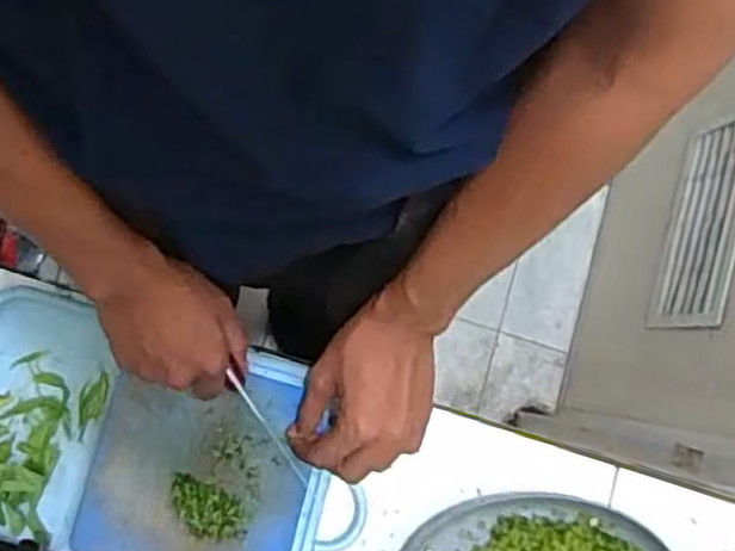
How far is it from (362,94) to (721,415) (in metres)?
0.86

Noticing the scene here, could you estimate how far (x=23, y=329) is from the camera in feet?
2.08

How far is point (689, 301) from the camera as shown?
121.8 cm

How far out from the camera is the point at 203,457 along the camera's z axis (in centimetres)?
63.4

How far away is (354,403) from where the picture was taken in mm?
581

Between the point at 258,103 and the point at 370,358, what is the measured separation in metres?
0.28

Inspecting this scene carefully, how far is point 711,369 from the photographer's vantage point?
3.701 feet

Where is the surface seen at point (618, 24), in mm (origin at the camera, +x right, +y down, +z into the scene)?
(103, -108, 372)

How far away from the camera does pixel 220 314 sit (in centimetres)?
58.7

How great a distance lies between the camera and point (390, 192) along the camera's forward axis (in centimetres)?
42.4

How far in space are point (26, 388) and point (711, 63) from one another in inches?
20.64

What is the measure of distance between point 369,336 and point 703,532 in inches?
13.03

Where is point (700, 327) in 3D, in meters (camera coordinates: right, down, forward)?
(0.412, 0.061, 1.175)

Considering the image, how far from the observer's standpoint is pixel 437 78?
34.3 cm

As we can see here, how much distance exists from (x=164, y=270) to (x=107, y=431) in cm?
16.0

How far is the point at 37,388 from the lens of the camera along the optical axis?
2.086 ft

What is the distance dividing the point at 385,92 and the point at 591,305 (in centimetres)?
121.0

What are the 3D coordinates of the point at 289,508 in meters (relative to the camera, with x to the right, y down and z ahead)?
(-0.065, 0.178, 0.651)
